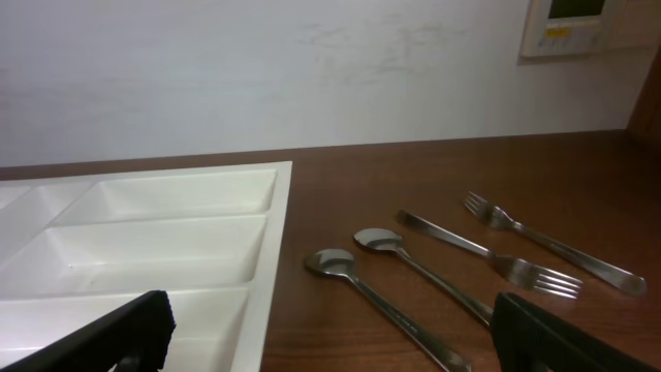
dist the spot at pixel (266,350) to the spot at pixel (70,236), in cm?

distance from the spot at pixel (266,350) to the spot at pixel (70,236) is roughly 25.3 cm

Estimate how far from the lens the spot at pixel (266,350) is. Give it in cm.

The range from the camera to the spot at pixel (266,350) is 27.0 cm.

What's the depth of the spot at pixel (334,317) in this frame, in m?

The estimated depth of the spot at pixel (334,317) from the camera is 0.293 m.

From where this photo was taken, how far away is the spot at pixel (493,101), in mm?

Along the camera's viewing axis, the spot at pixel (493,101) is 580 mm out.

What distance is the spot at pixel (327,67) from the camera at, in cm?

The spot at pixel (327,67) is at a depth of 55.4 cm.

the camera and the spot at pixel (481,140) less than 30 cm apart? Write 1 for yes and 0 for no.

0

